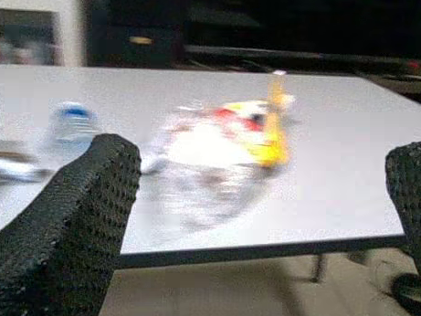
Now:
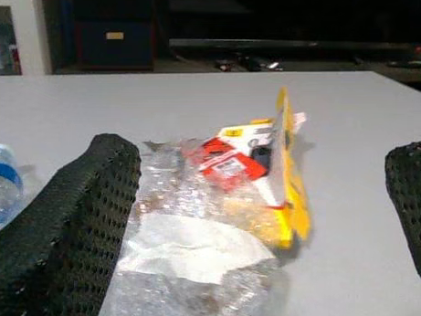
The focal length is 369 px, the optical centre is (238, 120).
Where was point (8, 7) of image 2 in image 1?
[52, 13]
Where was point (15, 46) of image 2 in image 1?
[55, 45]
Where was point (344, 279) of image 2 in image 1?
[307, 189]
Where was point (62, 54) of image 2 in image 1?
[94, 54]
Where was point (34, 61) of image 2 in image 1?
[70, 58]
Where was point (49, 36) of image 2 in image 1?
[85, 38]
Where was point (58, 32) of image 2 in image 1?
[92, 35]
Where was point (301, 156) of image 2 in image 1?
[290, 127]
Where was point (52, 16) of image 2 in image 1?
[88, 22]
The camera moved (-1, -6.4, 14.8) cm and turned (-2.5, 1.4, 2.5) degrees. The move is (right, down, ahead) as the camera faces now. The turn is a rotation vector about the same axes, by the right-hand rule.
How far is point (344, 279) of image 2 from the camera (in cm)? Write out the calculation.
Match in image 1: (307, 189)
Lens distortion: small
Without the rotation = (307, 189) rotated by (2.5, -1.4, -2.5) degrees = (300, 169)
Shift in y = 169 − 279 = -110 px
Pixels from centre = 169 − 120 = 49 px
Depth = (focal length × move down − pixels from centre × move ahead) ÷ shift = (369 × (-6.4) − 49 × 14.8) ÷ (-110) = (-2361.6 − 725.2) ÷ (-110) = -3086.8 ÷ (-110) = 28.1 cm
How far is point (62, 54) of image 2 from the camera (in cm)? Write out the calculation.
Match in image 1: (94, 54)
Lens distortion: small
Without the rotation = (94, 54) rotated by (2.5, -1.4, -2.5) degrees = (79, 43)
Shift in x = 79 − 62 = 17 px
Pixels from centre = 79 − 238 = -159 px
Depth = (focal length × move right − pixels from centre × move ahead) ÷ shift = (369 × (-1) − (-159) × 14.8) ÷ 17 = (-369 − (-2353.2)) ÷ 17 = 1984.2 ÷ 17 = 116.7 cm
